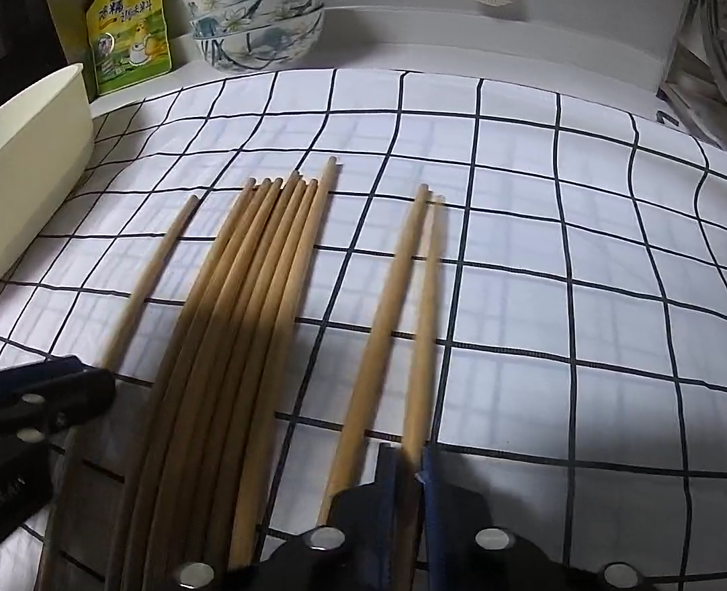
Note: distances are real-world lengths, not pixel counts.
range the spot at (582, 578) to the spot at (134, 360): 17.4 centimeters.
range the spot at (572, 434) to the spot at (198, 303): 15.4 centimeters.
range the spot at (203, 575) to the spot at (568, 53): 46.4 centimeters.
